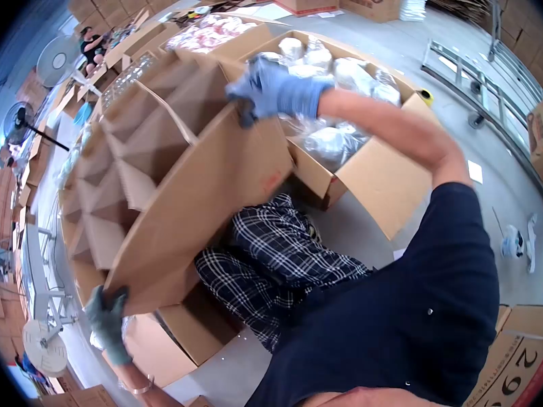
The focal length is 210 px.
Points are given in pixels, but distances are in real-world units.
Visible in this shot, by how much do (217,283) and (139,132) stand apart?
1.224 feet

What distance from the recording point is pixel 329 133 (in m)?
0.57

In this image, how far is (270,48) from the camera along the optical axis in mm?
747

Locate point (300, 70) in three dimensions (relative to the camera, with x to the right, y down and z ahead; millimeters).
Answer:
(110, -533, 703)

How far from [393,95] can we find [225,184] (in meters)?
0.66

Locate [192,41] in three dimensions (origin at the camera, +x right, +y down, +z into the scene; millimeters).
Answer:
(-545, -1076, 994)

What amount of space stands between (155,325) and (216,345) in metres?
0.23

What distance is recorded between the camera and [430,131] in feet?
0.65

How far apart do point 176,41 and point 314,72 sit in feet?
3.54

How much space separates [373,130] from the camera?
23.0cm

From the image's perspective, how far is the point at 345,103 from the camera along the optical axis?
22.4 centimetres

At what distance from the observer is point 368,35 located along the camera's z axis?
1.28m

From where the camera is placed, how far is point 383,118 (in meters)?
0.21

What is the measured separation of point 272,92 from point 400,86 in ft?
2.20

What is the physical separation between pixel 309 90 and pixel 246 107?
0.330 feet

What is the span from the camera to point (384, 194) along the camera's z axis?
57.6 centimetres

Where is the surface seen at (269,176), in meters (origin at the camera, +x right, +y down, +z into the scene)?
(-0.006, -0.070, 0.539)

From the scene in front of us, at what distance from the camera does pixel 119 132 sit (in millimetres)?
385
